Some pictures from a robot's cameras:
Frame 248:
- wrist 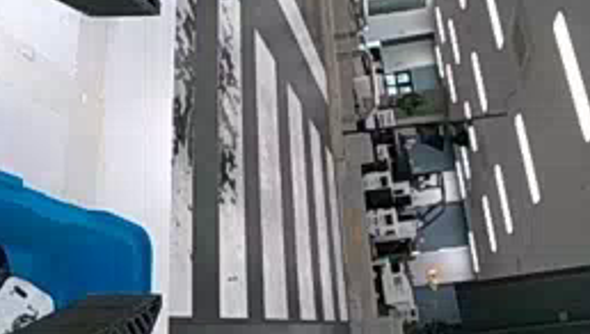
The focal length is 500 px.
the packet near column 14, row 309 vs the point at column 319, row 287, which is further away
The point at column 319, row 287.
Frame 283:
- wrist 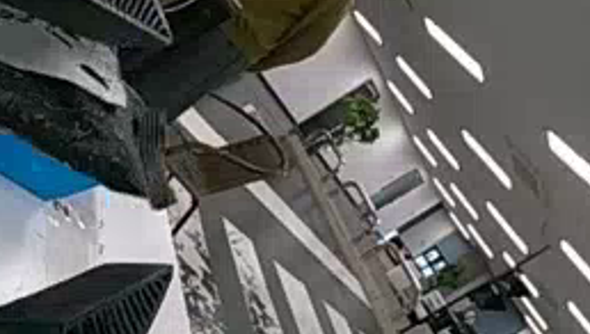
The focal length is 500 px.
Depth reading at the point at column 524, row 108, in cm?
473.8 centimetres.
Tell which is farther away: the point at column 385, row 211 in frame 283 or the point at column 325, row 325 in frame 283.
The point at column 385, row 211 in frame 283.
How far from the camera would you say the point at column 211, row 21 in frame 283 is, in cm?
146.6 centimetres.
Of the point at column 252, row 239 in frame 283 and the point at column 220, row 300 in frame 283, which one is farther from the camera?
The point at column 252, row 239 in frame 283.
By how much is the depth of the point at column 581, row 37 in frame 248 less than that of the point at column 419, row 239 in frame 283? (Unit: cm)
277.4 centimetres.
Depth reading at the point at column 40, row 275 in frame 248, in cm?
44.2 centimetres.
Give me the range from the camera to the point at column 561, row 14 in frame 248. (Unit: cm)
440.4 centimetres.
